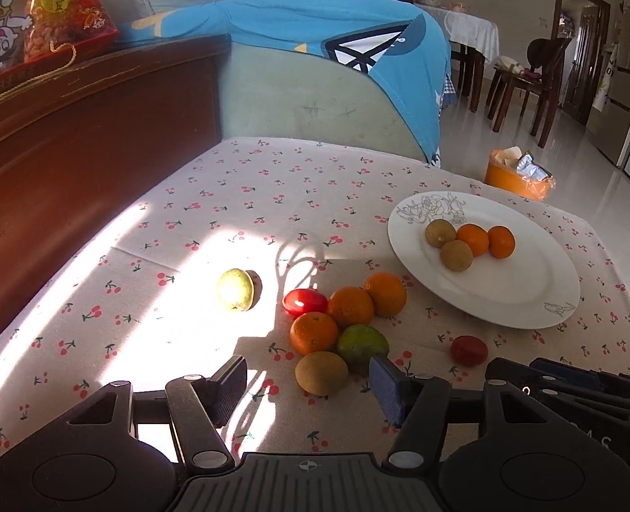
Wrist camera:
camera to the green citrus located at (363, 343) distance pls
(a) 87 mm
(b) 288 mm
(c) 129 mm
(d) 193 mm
d
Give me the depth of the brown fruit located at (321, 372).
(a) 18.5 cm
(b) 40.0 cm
a
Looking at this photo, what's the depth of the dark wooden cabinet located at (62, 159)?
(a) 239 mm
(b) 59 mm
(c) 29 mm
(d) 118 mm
a
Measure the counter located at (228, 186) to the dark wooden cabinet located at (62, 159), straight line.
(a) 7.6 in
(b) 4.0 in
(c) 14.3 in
a
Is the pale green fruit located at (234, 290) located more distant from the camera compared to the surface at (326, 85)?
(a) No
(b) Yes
a
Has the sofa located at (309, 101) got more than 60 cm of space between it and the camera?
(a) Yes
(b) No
b
